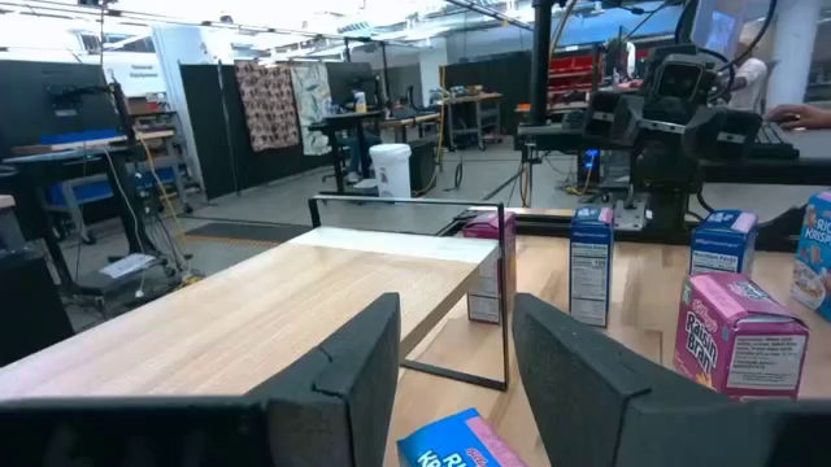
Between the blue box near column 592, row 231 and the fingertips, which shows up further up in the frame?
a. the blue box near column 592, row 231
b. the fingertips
a
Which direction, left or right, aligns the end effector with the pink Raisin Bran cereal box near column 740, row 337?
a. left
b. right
b
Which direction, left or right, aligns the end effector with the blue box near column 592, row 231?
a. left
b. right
b
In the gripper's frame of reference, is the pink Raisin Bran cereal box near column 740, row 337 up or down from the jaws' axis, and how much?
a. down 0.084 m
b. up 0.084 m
a
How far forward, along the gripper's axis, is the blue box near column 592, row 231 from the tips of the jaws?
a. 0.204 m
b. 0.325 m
b
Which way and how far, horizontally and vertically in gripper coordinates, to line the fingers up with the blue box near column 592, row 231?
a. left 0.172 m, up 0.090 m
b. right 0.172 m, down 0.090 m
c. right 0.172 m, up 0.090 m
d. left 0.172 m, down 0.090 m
b
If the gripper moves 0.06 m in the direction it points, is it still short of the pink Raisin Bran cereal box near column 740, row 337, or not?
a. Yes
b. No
a
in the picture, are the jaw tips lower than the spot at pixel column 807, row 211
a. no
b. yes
b
